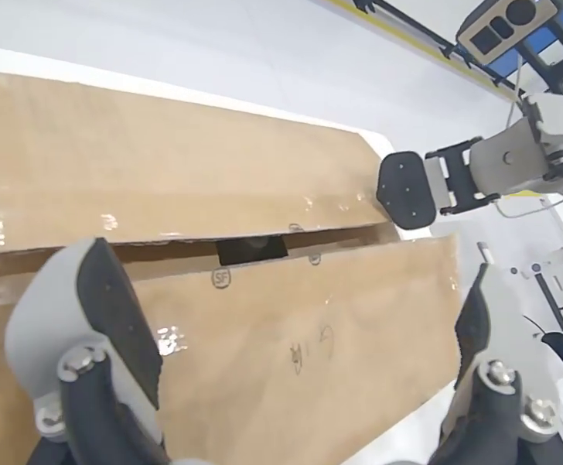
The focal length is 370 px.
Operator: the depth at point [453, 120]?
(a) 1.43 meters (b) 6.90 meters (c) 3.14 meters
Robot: (c) 3.14 meters
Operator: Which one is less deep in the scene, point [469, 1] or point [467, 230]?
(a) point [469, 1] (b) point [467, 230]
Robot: (b) point [467, 230]
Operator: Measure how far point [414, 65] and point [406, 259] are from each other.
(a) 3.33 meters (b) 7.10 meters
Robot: (a) 3.33 meters
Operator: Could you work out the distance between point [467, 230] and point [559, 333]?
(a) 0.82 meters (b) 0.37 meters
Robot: (a) 0.82 meters
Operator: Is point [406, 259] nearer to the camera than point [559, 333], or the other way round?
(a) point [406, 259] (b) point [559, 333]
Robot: (a) point [406, 259]
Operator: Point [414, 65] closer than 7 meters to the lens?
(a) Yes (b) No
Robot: (a) Yes
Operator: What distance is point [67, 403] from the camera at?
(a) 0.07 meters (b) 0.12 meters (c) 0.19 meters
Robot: (a) 0.07 meters
